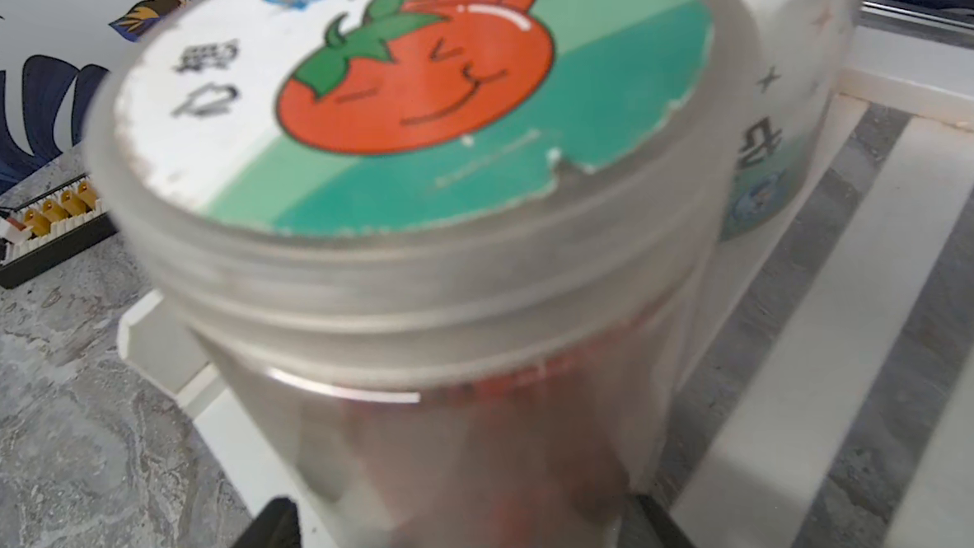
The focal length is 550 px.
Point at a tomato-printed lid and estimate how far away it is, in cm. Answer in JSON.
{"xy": [382, 90], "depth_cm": 7.2}
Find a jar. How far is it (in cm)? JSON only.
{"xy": [409, 152], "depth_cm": 6.3}
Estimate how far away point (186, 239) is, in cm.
6.1
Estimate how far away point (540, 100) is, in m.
0.07
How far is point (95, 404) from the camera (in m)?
0.32
